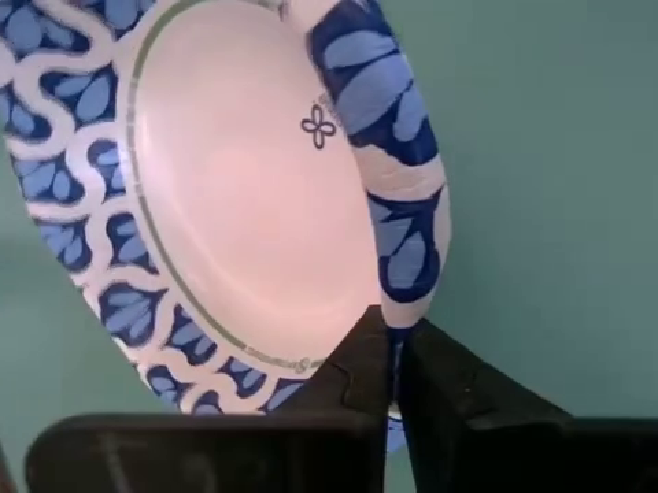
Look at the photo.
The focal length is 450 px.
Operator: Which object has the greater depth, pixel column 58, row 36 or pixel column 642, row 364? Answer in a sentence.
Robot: Ranking pixel column 58, row 36 and pixel column 642, row 364 by depth, the farther comes out as pixel column 58, row 36.
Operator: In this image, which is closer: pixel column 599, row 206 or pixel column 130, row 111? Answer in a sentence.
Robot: Comparing how far pixel column 599, row 206 and pixel column 130, row 111 are from the camera, the nearer is pixel column 599, row 206.
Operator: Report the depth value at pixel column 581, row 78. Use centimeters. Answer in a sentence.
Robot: The picture puts pixel column 581, row 78 at a depth of 15.0 centimeters.
